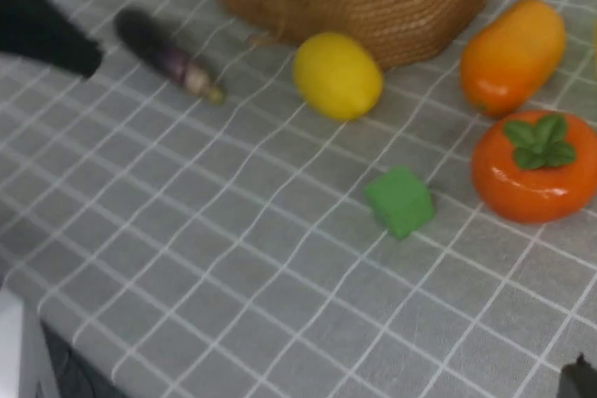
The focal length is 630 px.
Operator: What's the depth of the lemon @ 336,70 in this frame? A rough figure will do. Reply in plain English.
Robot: The camera is 504 millimetres from the lemon @ 336,70.
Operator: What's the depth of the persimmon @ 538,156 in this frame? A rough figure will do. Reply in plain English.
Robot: The camera is 419 millimetres from the persimmon @ 538,156.
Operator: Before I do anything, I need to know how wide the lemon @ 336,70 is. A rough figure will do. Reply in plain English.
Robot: About 77 millimetres.
